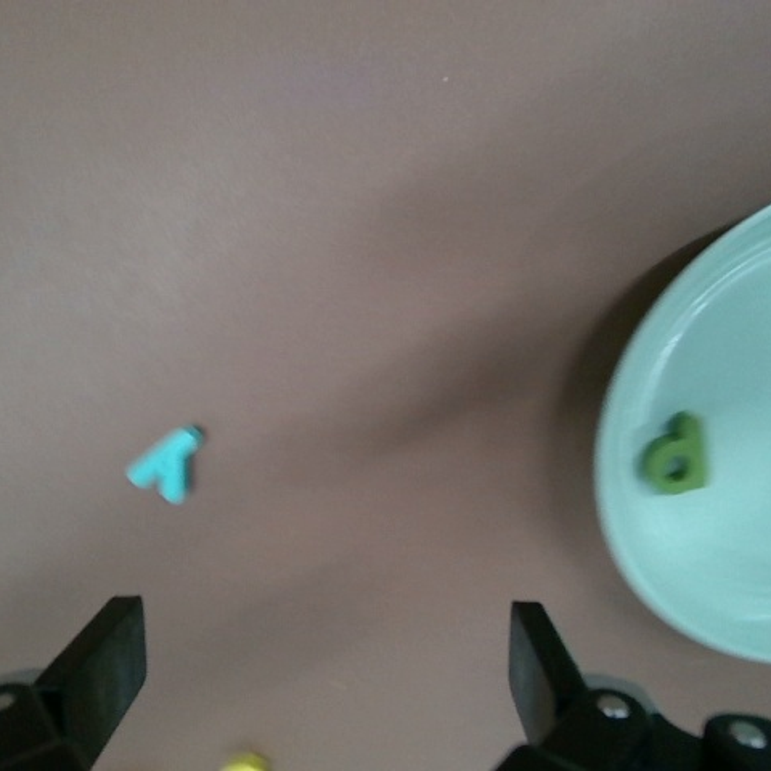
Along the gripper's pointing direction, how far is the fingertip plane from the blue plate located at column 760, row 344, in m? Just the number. 0.084
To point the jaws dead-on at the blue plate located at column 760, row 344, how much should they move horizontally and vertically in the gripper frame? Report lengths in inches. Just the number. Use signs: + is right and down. [6.4, -2.6]
